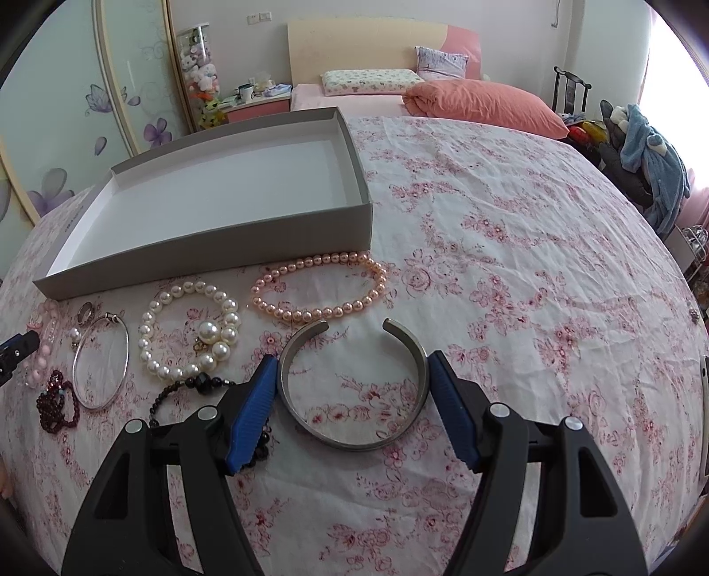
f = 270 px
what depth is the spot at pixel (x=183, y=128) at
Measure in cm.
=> 153.5 centimeters
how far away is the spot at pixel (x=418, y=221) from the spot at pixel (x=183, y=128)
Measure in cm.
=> 225.2 centimeters
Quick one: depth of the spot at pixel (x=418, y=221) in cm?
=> 18.3 centimeters
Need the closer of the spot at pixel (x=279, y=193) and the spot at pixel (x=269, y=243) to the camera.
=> the spot at pixel (x=269, y=243)
